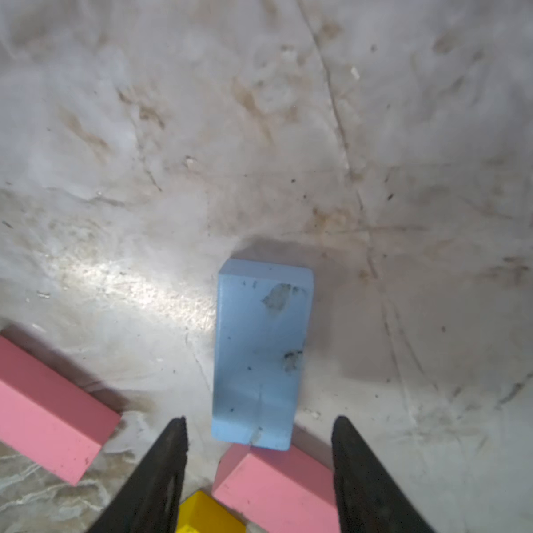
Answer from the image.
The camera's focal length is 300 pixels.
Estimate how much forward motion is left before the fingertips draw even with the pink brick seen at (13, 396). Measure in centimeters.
1.7 cm
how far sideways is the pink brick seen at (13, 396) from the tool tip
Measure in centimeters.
Left by 9.5 cm
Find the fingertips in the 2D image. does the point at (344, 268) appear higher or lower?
Higher
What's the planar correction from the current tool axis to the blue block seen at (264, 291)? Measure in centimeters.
Right by 0.1 cm, up by 4.1 cm
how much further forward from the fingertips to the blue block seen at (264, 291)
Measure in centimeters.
1.4 cm
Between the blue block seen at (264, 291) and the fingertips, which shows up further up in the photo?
The blue block seen at (264, 291)
